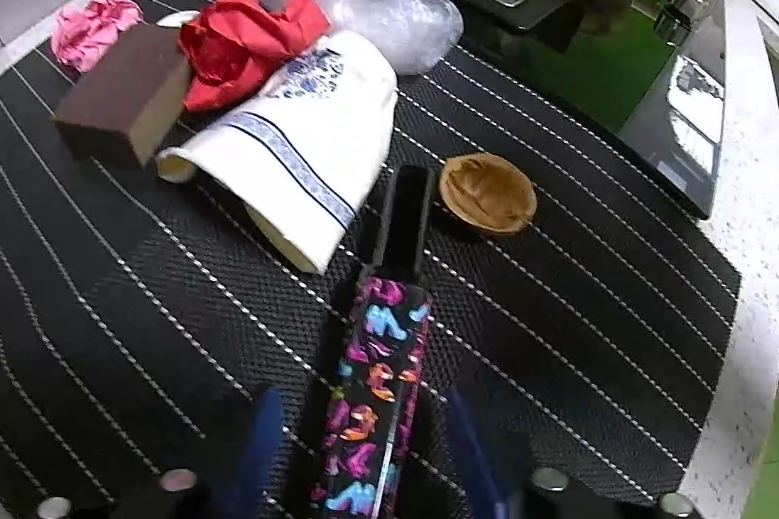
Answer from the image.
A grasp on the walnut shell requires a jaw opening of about 39 mm.
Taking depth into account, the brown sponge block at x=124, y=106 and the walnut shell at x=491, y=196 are 151 mm apart.
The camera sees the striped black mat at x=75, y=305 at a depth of 138 mm.
